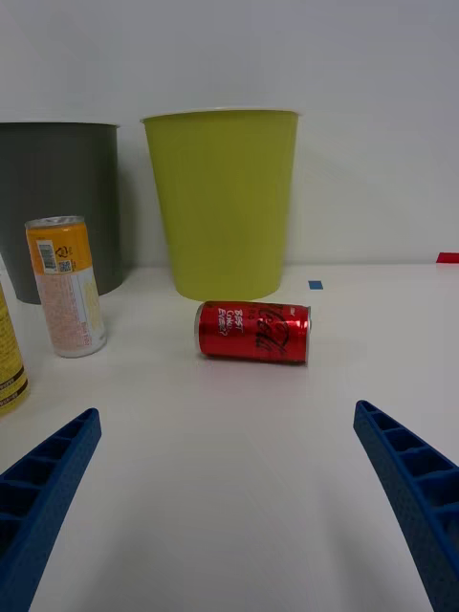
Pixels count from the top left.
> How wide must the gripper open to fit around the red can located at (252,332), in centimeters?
It measures about 5.6 cm.
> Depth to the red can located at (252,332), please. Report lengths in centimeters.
The depth is 33.6 cm.
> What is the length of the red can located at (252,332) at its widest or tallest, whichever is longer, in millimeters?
I'd guess 100 mm.
